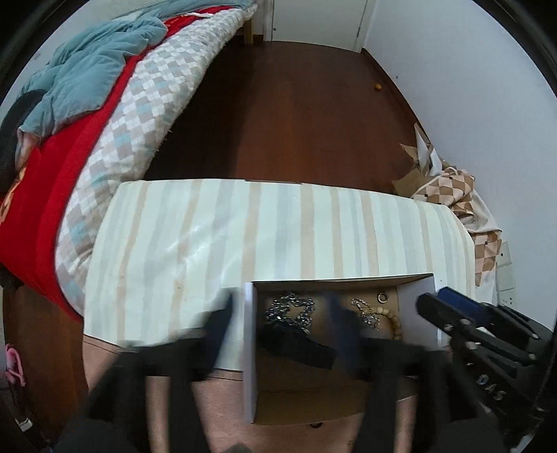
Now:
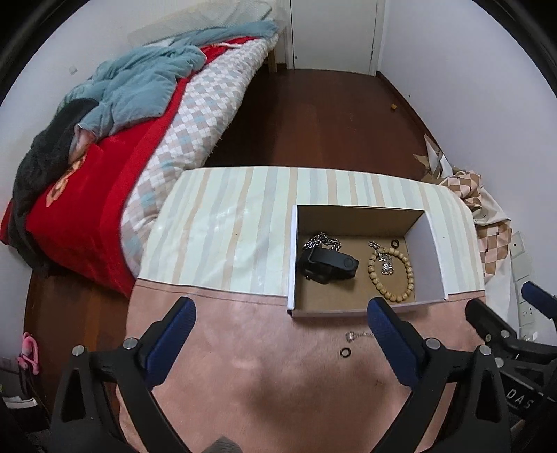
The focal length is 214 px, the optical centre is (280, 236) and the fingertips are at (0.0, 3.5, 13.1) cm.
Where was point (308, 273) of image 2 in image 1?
[272, 349]
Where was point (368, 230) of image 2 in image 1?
[352, 286]
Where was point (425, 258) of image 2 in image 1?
[421, 328]
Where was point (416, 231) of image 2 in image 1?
[414, 290]
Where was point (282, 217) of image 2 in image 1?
[236, 266]
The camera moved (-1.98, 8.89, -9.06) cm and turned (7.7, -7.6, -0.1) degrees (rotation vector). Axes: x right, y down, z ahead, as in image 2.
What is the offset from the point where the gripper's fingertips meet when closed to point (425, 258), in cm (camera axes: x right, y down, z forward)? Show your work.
Match in image 1: (421, 328)
Lens distortion: too large to triangulate
Depth ~ 22.7 cm
Right of the camera ~ 18.7 cm
Down from the camera ~ 2.8 cm
Offset = (right, down, depth) - fingertips = (18.7, 2.8, 22.7) - (0.0, 3.5, 13.1) = (18.7, -0.7, 9.6) cm
Between the fingers? no
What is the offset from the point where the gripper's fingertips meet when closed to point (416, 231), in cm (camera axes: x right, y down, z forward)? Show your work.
Match in image 1: (414, 290)
Lens distortion: too large to triangulate
Depth ~ 25.2 cm
Right of the camera ~ 18.8 cm
Down from the camera ~ -0.6 cm
Offset = (right, down, depth) - fingertips = (18.8, -0.6, 25.2) - (0.0, 3.5, 13.1) = (18.8, -4.1, 12.1) cm
Between the fingers? no
